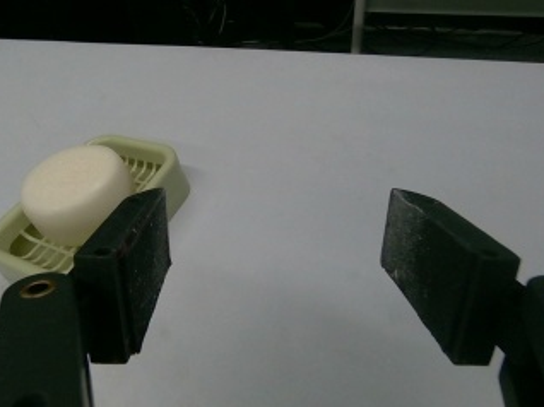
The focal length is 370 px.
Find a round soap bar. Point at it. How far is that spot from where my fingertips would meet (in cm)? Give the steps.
Where the fingertips would meet: pixel (274, 230), depth ~ 11.2 cm
Round soap bar: pixel (76, 187), depth ~ 21.5 cm
Ahead = object depth - fingertip depth = 21.5 - 11.2 = 10.3 cm
Right of the fingertips ~ -10.7 cm
Down from the fingertips ~ -1.7 cm
Distance = sqrt(ahead**2 + right**2 + down**2) = sqrt(10.3**2 + (-10.7)**2 + (-1.7)**2) = 14.9 cm
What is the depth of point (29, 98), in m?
0.418
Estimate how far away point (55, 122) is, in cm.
37.5
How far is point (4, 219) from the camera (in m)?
0.234
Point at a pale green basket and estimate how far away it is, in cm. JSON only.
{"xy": [45, 255], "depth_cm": 23.1}
